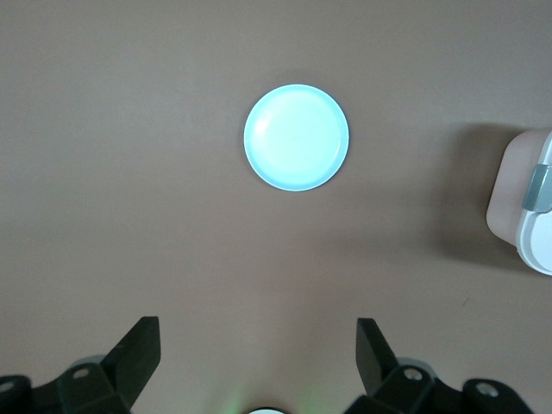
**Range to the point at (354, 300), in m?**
Close to 0.659 m.

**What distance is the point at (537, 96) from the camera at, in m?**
The depth is 0.576 m.

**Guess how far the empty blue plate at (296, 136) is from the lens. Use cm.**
60.2 cm or so.

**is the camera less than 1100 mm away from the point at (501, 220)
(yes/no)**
yes

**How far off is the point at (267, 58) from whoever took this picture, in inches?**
The depth is 23.1 in.

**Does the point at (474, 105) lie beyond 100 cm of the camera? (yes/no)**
no

